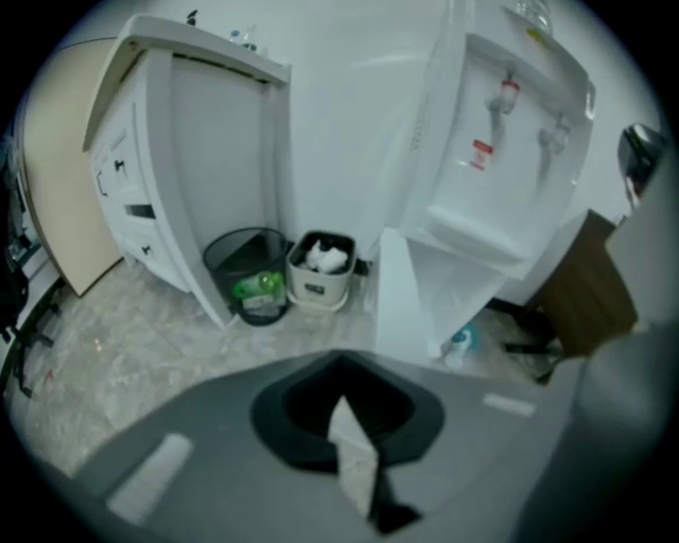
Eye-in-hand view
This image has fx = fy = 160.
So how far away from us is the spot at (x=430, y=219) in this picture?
221 millimetres

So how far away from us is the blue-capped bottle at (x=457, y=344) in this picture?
481 millimetres

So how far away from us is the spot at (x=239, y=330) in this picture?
466 millimetres

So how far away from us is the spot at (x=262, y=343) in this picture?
455 millimetres

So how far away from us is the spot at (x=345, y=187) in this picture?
525 millimetres

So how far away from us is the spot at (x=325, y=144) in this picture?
446 millimetres

